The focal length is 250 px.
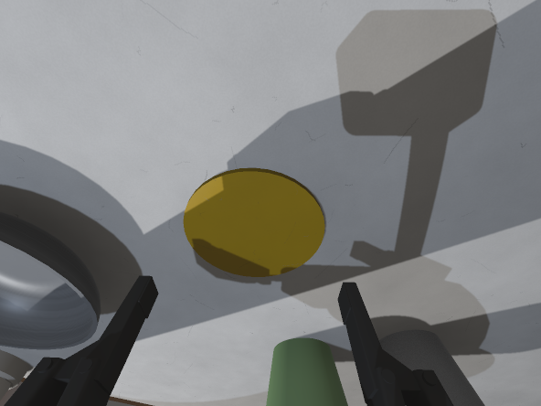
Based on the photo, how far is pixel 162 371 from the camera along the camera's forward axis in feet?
1.018

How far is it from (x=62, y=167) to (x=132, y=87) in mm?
68

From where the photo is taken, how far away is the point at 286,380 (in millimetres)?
220

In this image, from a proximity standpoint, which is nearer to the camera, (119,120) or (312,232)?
(119,120)

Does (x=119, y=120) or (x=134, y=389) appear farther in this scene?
(x=134, y=389)

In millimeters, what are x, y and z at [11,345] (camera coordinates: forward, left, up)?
(189, 204, -112)

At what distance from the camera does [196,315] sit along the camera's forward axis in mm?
229

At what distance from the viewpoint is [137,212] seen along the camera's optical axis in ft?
0.515

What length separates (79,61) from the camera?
0.107 meters

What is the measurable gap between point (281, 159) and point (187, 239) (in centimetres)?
8.4

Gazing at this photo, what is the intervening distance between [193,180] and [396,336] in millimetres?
241

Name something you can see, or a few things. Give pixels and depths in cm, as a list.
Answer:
- cup (305,387): 21.1 cm
- coaster (254,222): 15.5 cm

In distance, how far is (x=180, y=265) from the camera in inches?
7.36

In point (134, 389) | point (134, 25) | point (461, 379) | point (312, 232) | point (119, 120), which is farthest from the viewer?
point (134, 389)

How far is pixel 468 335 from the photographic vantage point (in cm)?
24.2

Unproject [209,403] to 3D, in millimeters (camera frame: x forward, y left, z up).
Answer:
(384, 96, -319)

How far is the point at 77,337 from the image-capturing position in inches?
7.34

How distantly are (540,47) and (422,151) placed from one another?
2.18 inches
